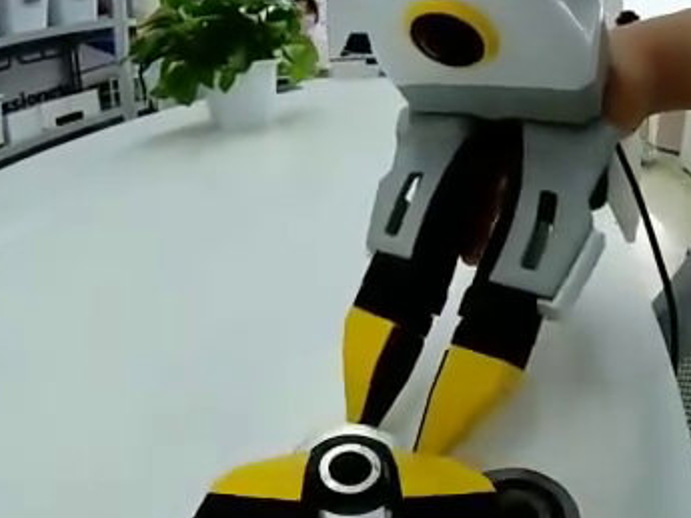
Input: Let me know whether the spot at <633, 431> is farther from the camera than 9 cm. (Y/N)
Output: Y
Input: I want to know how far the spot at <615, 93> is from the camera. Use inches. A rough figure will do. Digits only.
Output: 6
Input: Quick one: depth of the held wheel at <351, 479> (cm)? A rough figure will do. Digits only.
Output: 12
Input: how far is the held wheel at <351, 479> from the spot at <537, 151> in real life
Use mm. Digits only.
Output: 121
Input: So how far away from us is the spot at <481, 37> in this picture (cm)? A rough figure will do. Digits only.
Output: 10
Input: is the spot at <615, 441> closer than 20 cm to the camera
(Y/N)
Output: Y
